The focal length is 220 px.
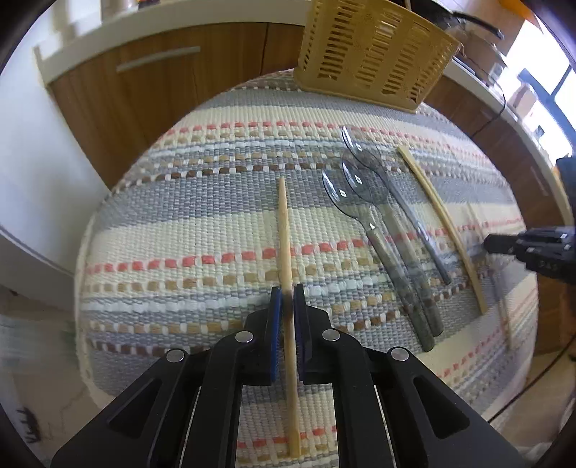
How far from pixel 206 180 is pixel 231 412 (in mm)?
149

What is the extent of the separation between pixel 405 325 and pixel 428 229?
0.09m

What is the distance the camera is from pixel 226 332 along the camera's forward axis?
11.8 centimetres

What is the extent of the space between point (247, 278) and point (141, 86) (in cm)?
37.2

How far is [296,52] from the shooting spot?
0.27 m

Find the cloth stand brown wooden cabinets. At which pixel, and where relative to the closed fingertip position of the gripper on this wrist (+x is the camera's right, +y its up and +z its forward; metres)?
[151, 94], offset (-0.235, 0.284, 0.135)

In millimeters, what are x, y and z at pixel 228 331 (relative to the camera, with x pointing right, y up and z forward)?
(-35, -55, 119)

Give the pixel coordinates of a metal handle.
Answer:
[158,56]

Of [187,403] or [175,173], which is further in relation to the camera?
[175,173]

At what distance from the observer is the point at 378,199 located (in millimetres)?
171

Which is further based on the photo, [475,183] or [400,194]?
[475,183]

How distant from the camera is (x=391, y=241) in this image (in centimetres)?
15.8

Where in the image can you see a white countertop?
(119,25)

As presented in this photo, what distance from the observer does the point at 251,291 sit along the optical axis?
0.427ft

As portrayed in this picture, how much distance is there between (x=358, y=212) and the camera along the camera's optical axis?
163mm

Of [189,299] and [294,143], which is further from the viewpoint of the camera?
[294,143]

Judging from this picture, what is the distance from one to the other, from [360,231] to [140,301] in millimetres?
160

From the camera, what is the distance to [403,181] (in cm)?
18.6

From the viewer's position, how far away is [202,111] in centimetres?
18.2

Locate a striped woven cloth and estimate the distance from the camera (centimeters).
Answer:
[202, 230], 13.9 centimeters

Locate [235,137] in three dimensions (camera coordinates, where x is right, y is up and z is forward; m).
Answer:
(-0.046, 0.088, 0.174)
